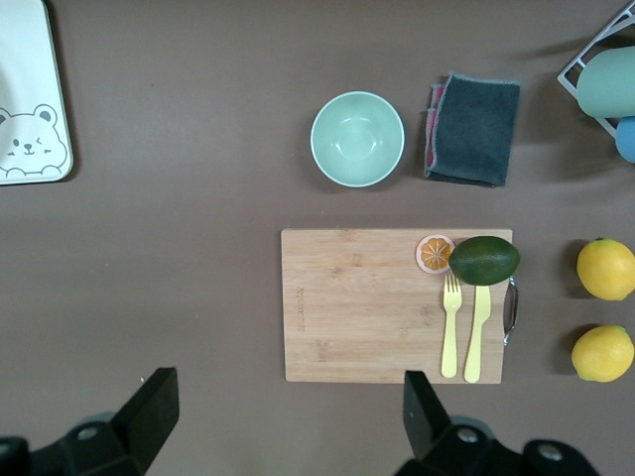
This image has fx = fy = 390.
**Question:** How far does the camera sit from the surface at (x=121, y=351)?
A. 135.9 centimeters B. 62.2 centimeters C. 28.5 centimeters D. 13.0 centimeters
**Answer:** B. 62.2 centimeters

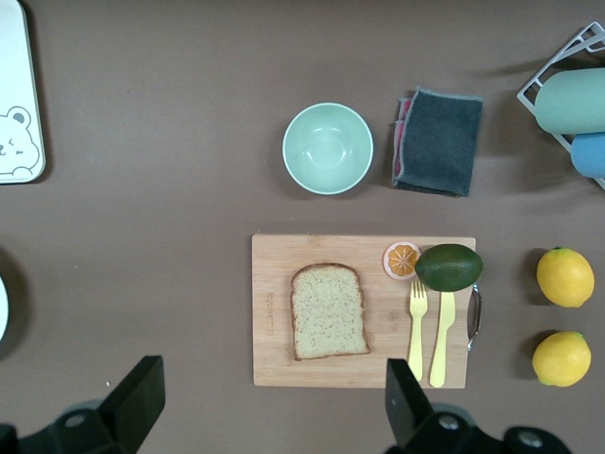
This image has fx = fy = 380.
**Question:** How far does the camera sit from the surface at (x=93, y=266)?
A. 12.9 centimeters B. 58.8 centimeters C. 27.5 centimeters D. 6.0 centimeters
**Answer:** B. 58.8 centimeters

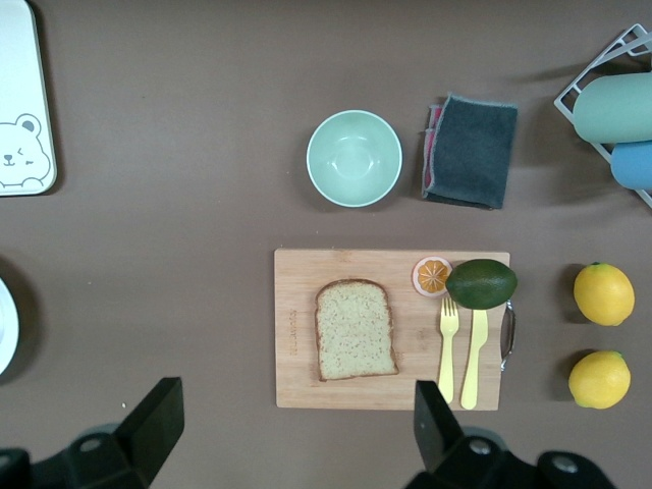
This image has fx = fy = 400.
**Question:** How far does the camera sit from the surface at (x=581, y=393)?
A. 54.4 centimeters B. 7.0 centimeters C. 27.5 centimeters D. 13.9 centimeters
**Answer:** A. 54.4 centimeters

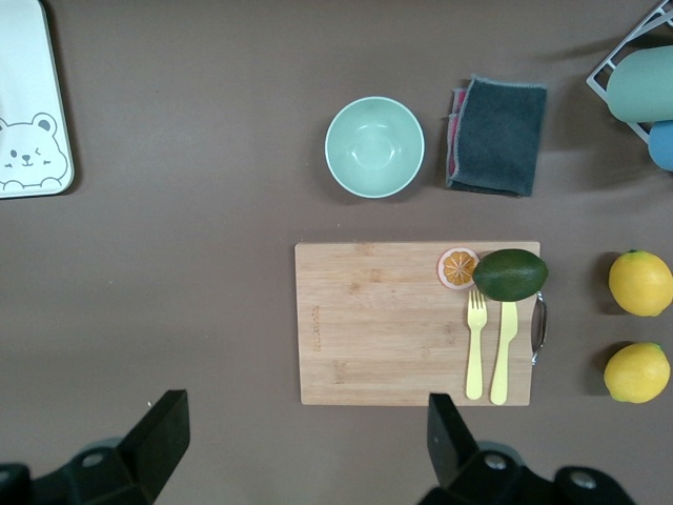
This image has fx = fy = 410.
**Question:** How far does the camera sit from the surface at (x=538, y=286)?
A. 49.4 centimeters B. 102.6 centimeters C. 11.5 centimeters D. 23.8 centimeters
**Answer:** A. 49.4 centimeters

